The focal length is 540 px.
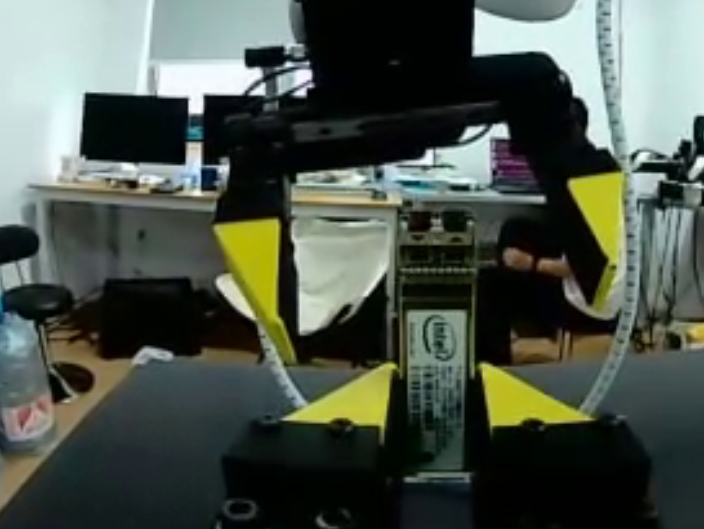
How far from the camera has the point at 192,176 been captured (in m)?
2.653

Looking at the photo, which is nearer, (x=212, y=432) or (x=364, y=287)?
(x=212, y=432)

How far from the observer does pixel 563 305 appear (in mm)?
1989

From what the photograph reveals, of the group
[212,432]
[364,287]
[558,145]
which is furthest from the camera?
[364,287]

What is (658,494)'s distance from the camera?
1.105 ft

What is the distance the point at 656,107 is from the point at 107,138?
3.082 m

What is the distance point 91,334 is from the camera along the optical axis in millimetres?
2561

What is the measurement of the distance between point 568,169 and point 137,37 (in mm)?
3350

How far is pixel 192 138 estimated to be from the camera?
9.528ft

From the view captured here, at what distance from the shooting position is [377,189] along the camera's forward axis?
2.397 metres

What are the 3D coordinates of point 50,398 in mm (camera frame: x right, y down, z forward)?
(-1022, 490, 1599)

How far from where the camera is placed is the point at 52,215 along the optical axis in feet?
8.718

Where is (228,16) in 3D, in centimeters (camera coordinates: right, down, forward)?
(-75.8, -138.9, 285.4)

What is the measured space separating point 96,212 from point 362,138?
3.158 m

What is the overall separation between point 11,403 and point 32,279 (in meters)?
1.167

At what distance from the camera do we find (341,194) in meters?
2.334

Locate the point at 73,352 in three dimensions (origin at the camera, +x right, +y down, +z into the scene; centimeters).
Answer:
(-131.9, 46.0, 231.7)

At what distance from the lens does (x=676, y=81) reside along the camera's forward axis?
2.581m

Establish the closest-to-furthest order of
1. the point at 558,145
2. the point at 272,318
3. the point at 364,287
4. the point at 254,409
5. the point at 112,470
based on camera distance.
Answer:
1. the point at 272,318
2. the point at 558,145
3. the point at 112,470
4. the point at 254,409
5. the point at 364,287

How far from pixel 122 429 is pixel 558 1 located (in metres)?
0.489

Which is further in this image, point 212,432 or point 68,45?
point 68,45

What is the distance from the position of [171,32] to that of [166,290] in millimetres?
1555

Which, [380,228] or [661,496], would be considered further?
[380,228]
